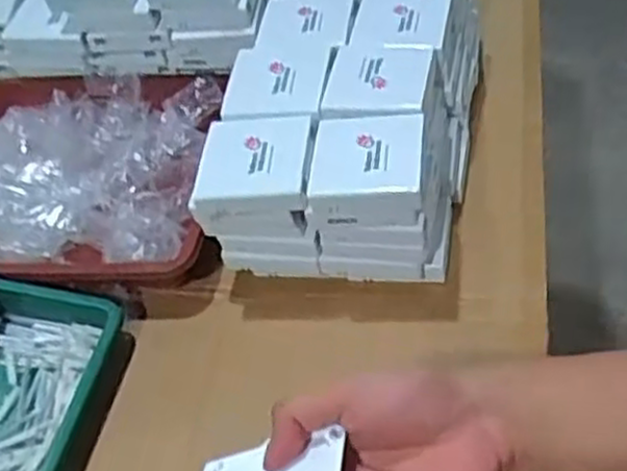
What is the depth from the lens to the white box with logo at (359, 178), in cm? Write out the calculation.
Edges: (309, 172), (425, 172)
Real span across the line of sight ~ 9.2 cm
Span in pixels = 425 - 309 = 116 px
Focal length ~ 780 px
Distance = focal length * real span / span in pixels = 780 * 9.2 / 116 = 61.9 cm
